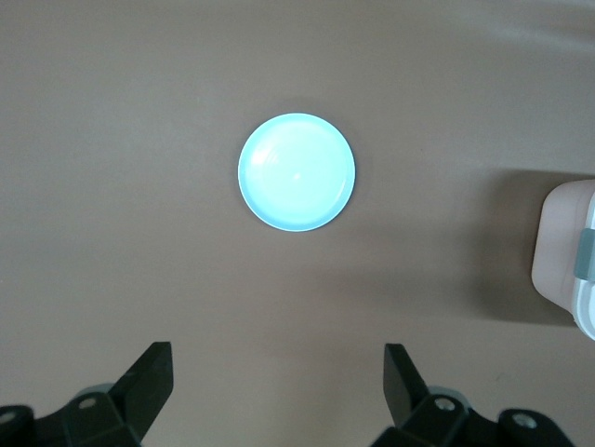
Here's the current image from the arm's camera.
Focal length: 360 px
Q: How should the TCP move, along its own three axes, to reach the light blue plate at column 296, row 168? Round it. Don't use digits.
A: Right by zero inches, up by five inches, forward by seventeen inches
